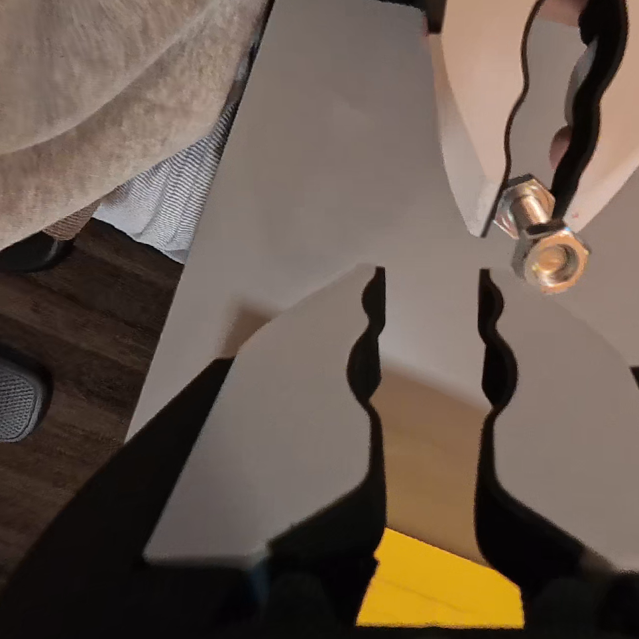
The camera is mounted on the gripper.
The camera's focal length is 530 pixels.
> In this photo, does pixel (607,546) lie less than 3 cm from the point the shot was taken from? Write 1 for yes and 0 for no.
0
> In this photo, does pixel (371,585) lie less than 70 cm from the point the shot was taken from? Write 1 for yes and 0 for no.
1
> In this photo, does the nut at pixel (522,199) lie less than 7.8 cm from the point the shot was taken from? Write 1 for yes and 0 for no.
0
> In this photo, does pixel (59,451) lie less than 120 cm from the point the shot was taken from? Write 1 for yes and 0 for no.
0
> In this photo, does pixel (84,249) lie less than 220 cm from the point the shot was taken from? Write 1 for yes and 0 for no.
1
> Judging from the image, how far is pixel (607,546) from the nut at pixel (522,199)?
Pixel (607,546) and the nut at pixel (522,199) sit about 10.6 cm from each other.
